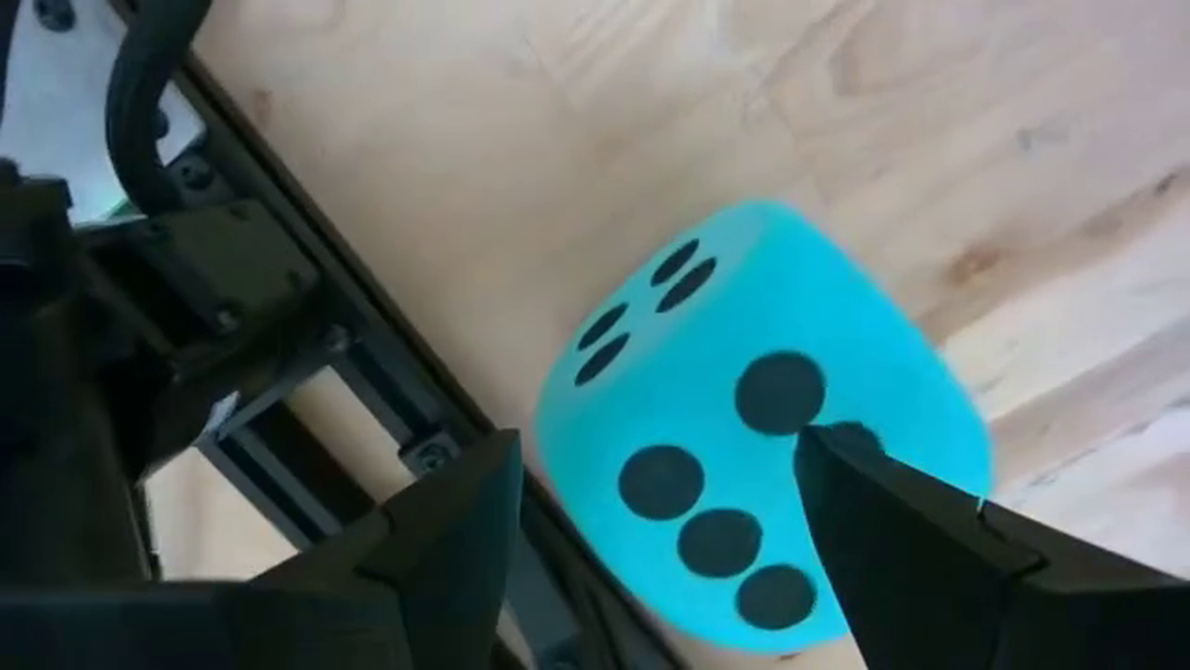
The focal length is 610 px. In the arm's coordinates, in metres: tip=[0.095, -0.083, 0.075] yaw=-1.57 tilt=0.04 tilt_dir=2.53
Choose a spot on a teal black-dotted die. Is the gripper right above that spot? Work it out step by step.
Teal black-dotted die: at (761, 447)
Where the gripper would land: (651, 404)
Gap right in the picture ≈ 0.023 m
Gap up in the picture ≈ -0.008 m
Picture right, in the arm's axes = (cos(yaw), sin(yaw)) = (cos(-1.57), sin(-1.57)) = (0.001, -1.000)
Picture up, in the arm's axes = (-sin(yaw), cos(yaw)) = (1.000, 0.001)
Move = gap right × picture right + gap up × picture up = 0.023 × (0.001, -1.000) + (-0.008) × (1.000, 0.001) = (-0.008, -0.023) m
Target = tip + move = (0.095, -0.083) + (-0.008, -0.023) = (0.087, -0.106) m
Length of the move = √((-0.008)² + (-0.023)²) = 0.024 m
Lined up (within 0.02 m)? 0.024 ≥ 0.02, so no
